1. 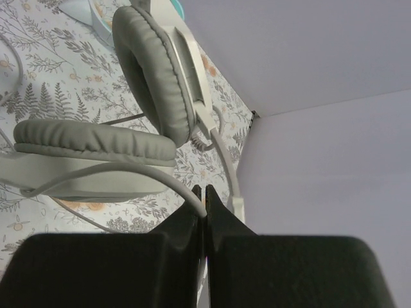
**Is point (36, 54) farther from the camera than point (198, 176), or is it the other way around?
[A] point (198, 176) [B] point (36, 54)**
A

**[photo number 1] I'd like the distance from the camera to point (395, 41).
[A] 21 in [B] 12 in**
A

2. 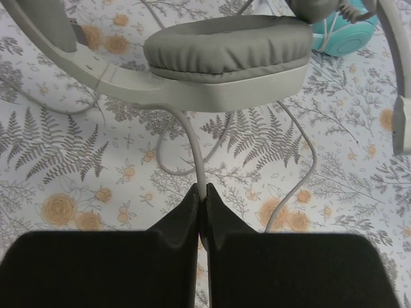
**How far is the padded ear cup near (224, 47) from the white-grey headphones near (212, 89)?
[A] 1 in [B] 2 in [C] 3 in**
A

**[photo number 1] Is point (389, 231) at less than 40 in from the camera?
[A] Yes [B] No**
A

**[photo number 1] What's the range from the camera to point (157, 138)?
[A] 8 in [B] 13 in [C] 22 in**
A

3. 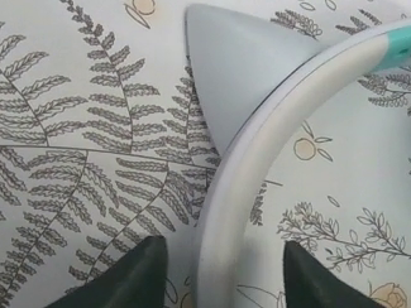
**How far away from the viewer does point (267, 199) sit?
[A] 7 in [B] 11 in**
A

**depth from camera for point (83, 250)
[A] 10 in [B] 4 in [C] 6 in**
C

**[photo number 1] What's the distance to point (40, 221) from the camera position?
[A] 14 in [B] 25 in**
A

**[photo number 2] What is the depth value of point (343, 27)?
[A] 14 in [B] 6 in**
A

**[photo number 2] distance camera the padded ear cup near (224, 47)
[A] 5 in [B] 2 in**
A

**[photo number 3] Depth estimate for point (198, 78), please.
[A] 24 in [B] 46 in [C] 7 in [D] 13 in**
C

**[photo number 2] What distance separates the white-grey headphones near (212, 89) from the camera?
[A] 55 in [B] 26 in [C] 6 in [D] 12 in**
C

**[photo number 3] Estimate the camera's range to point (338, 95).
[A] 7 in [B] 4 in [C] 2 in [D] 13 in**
A

